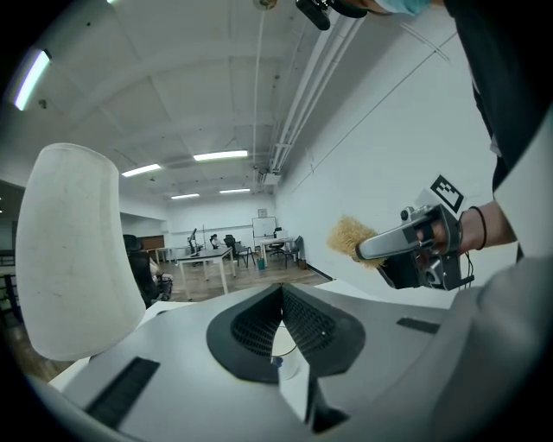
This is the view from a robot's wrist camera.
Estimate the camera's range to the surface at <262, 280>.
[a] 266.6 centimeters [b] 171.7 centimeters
a

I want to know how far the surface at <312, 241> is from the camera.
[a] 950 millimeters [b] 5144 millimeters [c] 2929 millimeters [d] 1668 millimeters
c

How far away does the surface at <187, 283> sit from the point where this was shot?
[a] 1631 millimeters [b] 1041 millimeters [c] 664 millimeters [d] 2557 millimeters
d

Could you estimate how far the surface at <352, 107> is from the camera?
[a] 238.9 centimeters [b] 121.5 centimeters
b

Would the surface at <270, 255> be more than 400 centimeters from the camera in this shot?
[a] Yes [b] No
a

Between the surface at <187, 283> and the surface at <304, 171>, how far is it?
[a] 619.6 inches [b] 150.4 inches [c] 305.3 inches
b

